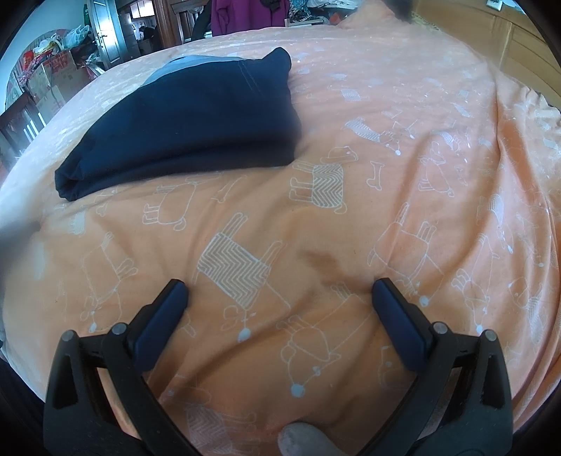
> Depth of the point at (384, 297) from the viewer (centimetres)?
About 8.1 centimetres.
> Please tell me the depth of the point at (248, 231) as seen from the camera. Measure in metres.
About 0.109 metres.
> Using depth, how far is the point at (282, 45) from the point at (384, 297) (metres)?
About 0.569 metres.
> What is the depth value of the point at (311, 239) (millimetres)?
About 104 millimetres.
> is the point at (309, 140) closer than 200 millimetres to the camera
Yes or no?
Yes.
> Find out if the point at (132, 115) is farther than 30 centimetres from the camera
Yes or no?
No.
